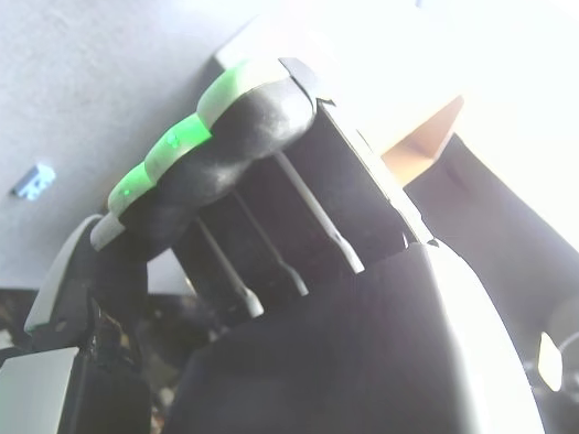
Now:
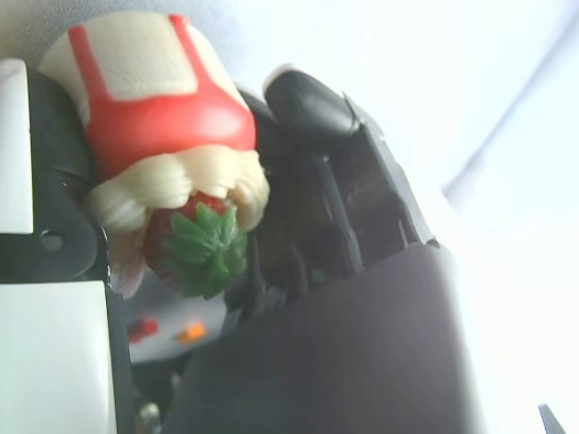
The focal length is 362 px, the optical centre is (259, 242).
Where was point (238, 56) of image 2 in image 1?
out of view
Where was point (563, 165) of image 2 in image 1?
out of view
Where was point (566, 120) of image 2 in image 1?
out of view
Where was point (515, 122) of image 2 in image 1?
out of view
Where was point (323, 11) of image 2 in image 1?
out of view
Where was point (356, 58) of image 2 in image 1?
out of view
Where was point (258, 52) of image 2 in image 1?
out of view
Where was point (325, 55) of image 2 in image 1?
out of view
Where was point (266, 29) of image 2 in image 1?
out of view
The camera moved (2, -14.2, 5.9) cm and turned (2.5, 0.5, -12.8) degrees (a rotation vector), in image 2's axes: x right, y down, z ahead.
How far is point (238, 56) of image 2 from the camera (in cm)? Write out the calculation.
In image 1: out of view, so can't triangulate
Estimated depth ≈ 14.0 cm
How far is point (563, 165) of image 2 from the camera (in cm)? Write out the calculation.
In image 1: out of view, so can't triangulate
Estimated depth ≈ 29.7 cm
